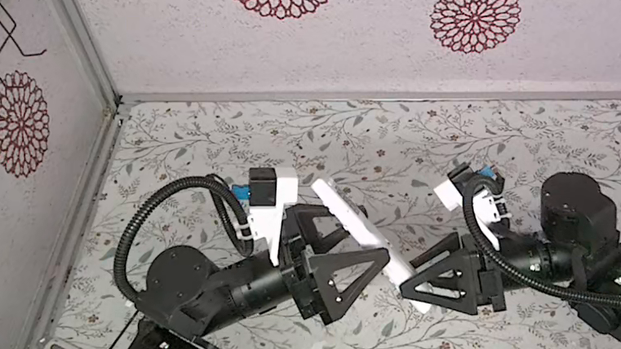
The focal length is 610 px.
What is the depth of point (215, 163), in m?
1.13
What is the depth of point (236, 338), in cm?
91.5
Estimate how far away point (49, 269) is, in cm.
104.3
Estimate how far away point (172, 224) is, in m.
1.05
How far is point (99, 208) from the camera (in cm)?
107.9
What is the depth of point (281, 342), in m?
0.91
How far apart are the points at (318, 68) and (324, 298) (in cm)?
73.8
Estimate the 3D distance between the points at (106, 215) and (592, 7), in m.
0.95
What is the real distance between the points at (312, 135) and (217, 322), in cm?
61.1
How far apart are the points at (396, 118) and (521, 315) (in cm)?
45.8
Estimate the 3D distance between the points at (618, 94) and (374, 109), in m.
0.52
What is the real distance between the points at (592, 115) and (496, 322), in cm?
50.5
